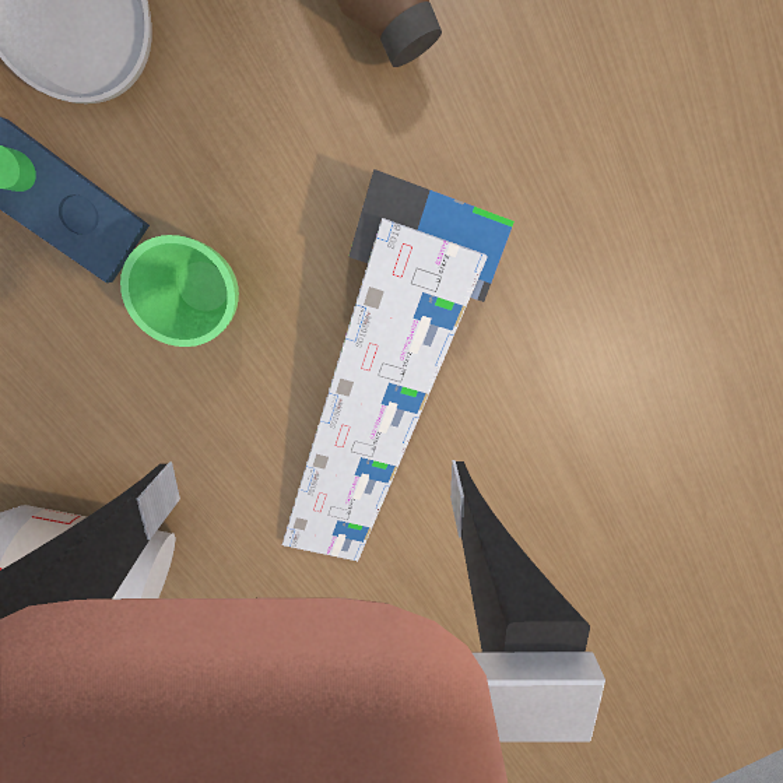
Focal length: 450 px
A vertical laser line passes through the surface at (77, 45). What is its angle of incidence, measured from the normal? 0 degrees.
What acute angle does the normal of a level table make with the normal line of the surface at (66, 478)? 0 degrees.
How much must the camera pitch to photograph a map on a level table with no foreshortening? 18 degrees.
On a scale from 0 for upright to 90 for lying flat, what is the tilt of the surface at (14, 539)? 31 degrees.
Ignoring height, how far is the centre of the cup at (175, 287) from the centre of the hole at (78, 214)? 77 mm.
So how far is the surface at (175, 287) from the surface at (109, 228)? 47 mm.
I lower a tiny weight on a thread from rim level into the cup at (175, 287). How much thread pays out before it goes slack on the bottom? 44 mm.
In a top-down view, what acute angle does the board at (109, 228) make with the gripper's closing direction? 40 degrees.
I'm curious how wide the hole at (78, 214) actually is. 22 mm.
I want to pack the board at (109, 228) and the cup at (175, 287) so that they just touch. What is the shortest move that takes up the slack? 22 mm.
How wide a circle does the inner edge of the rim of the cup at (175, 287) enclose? 52 mm.
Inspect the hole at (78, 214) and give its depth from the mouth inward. 3 mm.
